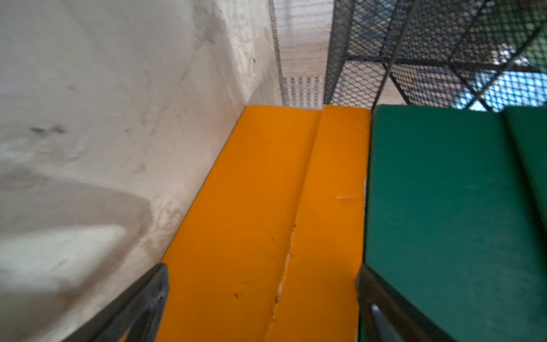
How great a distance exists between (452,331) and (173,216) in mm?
150

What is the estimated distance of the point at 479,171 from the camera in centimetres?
11.1

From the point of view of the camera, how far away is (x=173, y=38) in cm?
10.8

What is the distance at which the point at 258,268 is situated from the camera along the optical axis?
10.6cm

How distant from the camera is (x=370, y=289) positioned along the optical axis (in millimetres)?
85

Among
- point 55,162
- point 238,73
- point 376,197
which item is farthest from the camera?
point 238,73

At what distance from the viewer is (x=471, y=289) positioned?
0.09 m

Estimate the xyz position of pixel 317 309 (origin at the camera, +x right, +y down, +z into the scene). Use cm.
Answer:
(2.5, 6.3, 9.0)

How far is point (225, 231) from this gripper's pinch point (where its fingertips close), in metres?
0.04

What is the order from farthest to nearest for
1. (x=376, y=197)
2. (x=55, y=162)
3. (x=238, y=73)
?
(x=238, y=73), (x=376, y=197), (x=55, y=162)

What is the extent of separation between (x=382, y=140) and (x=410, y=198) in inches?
1.66

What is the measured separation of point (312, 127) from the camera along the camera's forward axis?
0.515 ft

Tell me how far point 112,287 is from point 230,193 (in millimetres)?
78

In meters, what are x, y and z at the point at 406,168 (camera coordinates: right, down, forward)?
(0.089, 0.001, 0.120)

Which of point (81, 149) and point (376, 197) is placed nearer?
point (81, 149)

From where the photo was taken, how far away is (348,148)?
137mm

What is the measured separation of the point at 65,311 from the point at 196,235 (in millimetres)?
61

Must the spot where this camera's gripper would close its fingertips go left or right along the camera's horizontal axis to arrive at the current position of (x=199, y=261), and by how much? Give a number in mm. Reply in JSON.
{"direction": "left", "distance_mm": 39}

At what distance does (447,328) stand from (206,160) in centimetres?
15.7

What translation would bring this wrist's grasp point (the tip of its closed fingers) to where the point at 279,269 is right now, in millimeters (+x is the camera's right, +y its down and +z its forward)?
(8, 2, 7)

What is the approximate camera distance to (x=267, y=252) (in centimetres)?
10.9

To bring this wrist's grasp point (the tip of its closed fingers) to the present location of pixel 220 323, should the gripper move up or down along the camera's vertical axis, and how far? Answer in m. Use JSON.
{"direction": "down", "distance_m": 0.023}

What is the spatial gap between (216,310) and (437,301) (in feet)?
0.34

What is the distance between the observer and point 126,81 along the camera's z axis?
89 millimetres

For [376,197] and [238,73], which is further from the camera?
[238,73]

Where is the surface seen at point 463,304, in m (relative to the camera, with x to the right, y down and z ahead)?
(0.086, 0.056, 0.082)

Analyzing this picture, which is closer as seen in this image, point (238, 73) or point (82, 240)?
point (82, 240)
